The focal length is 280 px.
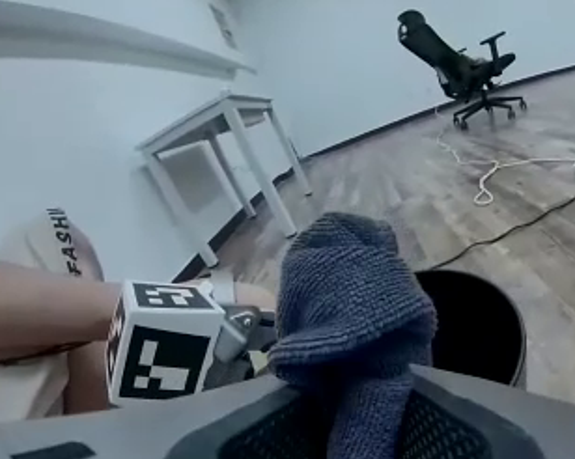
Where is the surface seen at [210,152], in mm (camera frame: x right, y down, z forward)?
(-601, -583, 2157)

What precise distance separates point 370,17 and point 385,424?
3.94 meters

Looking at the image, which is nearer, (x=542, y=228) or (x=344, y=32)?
(x=542, y=228)

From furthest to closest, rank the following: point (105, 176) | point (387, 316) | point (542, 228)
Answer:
point (105, 176) → point (542, 228) → point (387, 316)

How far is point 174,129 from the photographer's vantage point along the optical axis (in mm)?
1353

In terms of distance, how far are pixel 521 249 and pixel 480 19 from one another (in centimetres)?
371.4

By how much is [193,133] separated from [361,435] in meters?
1.58

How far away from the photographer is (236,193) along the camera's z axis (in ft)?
7.47

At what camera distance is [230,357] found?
0.654 ft

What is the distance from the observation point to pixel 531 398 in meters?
0.05

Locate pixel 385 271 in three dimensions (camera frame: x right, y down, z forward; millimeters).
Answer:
(30, 13, 83)

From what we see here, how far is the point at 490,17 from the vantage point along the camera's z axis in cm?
241.0

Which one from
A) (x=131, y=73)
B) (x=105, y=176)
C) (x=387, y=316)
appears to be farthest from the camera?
(x=131, y=73)

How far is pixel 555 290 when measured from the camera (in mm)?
404

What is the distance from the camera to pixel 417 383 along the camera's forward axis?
7.7 centimetres

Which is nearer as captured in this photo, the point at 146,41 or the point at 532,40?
the point at 146,41

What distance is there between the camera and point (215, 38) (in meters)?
2.62

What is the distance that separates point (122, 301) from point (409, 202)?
3.848ft

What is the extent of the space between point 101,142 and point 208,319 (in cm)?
148.3

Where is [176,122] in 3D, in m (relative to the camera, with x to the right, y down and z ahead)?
(-0.549, -0.508, 1.331)

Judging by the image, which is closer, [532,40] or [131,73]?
[131,73]

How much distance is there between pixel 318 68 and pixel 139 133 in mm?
2548

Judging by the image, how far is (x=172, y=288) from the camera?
21.0cm
